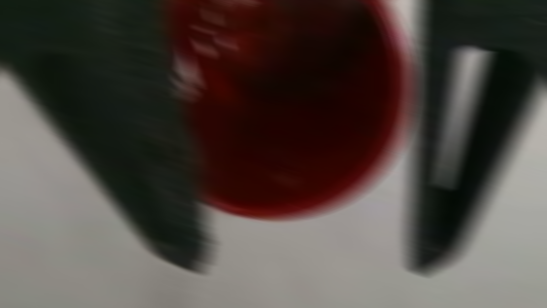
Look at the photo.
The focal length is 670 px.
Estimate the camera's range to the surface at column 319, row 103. 23.9 cm
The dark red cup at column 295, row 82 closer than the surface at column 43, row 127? yes
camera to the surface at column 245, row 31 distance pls 23.9 cm
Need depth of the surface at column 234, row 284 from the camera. 33.4 cm
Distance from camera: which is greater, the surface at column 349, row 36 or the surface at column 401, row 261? the surface at column 401, row 261
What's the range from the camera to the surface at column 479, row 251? 30.9 cm
